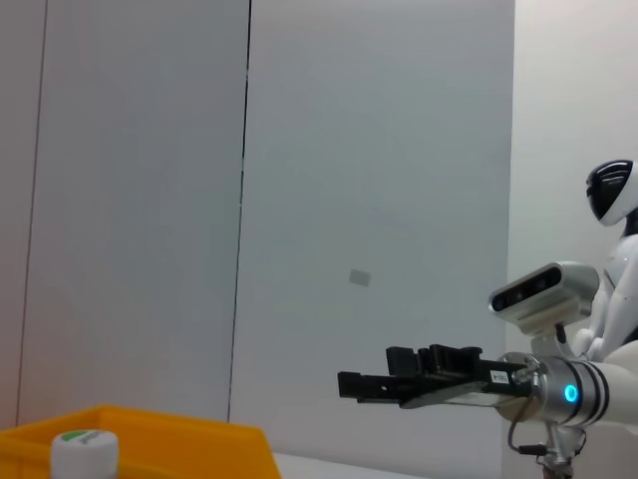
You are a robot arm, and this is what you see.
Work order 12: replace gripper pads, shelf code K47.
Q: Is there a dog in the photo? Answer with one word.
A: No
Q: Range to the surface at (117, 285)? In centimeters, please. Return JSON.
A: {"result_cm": 69.0}
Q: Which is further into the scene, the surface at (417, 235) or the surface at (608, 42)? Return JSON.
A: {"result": "surface at (608, 42)"}
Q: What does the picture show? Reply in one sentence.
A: It shows a robotic arm with a black gripper extending in front of pale panels, with an orange-yellow bin in the lower left corner.
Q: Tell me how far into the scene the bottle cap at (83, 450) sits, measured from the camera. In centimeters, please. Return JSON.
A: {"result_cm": 29.2}
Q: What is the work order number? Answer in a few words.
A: Work order 12
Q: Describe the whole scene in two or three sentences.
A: A robot arm with a black gripper and a camera mounted on it reaches in from the right, with part of a white robot with a glossy black face behind it. At the lower left is an orange-yellow bin with a white-capped item in front of it. Plain pale grey panels fill the background.
